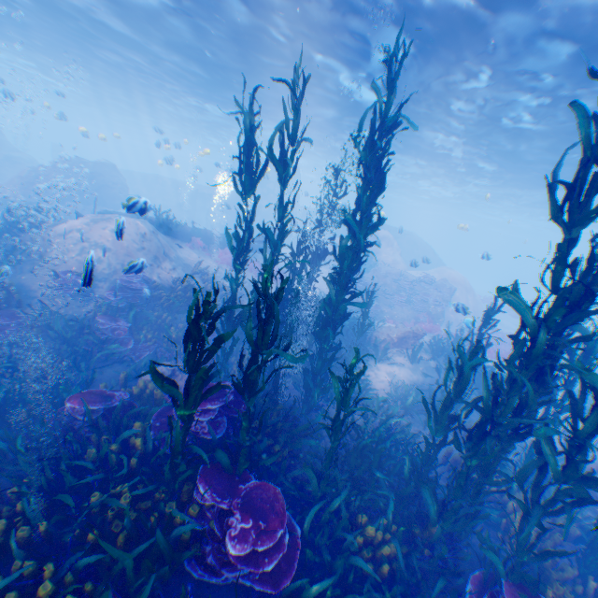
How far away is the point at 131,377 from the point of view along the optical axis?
28.7 ft

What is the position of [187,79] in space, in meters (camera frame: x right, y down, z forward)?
(-7.95, -15.60, 21.28)

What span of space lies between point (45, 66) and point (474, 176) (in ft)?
133

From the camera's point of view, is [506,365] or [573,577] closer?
[506,365]

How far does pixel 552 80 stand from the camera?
37.6 ft

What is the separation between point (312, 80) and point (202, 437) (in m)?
18.4

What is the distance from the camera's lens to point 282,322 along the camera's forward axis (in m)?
7.19

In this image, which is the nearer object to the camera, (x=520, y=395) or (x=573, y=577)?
(x=520, y=395)

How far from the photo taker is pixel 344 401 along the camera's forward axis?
5.11 meters

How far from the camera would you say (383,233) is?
1158 inches

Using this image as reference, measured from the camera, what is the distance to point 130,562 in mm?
3629

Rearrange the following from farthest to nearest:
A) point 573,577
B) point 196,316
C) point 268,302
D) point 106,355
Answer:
point 106,355
point 573,577
point 268,302
point 196,316

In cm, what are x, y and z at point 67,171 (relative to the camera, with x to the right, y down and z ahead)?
(-1714, -945, 2216)

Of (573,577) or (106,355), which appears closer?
(573,577)

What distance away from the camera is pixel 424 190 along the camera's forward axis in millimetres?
42750

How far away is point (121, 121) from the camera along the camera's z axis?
157ft

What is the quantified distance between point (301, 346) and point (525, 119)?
52.5ft

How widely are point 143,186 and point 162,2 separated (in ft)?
94.1

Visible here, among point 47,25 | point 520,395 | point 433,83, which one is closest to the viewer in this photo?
point 520,395

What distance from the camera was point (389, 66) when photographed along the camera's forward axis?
5.67 metres

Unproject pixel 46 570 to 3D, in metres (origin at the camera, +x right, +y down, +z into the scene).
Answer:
(-2.95, 3.16, 3.49)

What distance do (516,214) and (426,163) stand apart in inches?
1016

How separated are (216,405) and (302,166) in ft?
162
